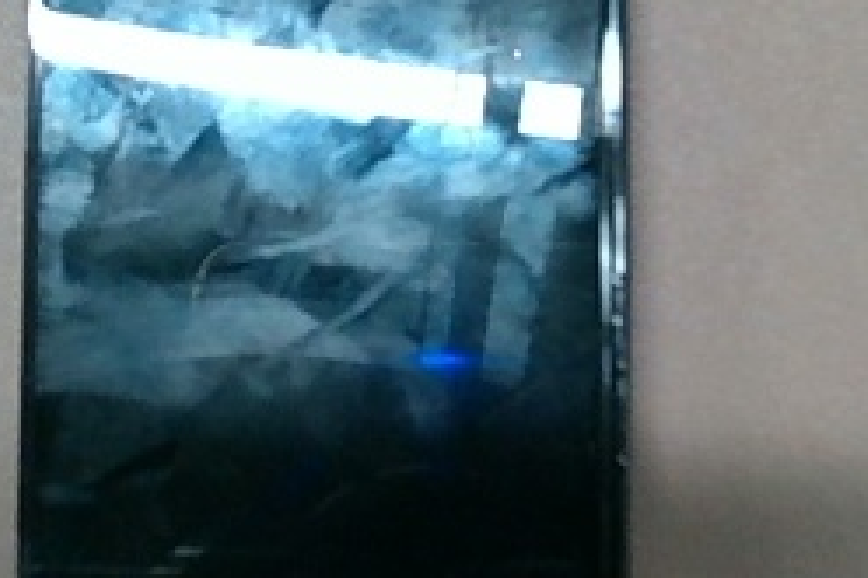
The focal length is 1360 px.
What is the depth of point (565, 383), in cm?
15.9
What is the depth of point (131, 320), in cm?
16.1
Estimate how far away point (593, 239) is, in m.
0.160
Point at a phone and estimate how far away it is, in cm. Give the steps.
Position in the image: (323, 453)
Edges: (22, 471), (621, 471)
Size in the image = 621 - 22 = 599 px
Real size ≈ 7.1 cm
Distance from the camera = focal length × real size / size in the image = 1360 × 7.1 / 599 = 16.1 cm
